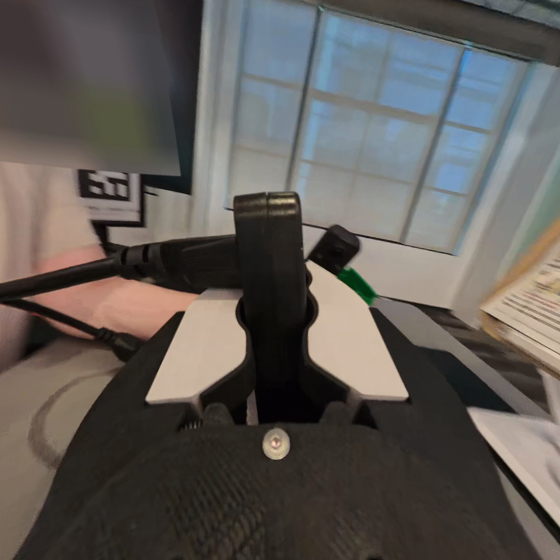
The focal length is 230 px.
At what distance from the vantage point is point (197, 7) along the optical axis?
108.8 cm

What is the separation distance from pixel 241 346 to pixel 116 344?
0.298m

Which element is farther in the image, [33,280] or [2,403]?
[2,403]

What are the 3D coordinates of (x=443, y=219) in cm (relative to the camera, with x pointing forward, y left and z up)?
(291.7, -203.3, 75.5)

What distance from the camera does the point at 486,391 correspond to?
1.328 feet

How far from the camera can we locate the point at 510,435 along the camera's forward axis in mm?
315

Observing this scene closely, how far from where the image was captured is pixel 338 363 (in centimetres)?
7.2

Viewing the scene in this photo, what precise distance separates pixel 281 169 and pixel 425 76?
1.759m

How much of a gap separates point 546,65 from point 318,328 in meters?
4.152

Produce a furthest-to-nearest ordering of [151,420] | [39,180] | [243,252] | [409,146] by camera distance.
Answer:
1. [409,146]
2. [39,180]
3. [243,252]
4. [151,420]

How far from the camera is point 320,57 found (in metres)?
2.420

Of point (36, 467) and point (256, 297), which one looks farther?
point (36, 467)

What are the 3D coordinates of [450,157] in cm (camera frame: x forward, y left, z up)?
(271.4, -197.2, 142.0)

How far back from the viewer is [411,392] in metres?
0.064

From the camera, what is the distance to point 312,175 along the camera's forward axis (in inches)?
109.08

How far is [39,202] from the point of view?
29.9cm

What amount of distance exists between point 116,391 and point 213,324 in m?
0.034

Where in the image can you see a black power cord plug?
(268,242)
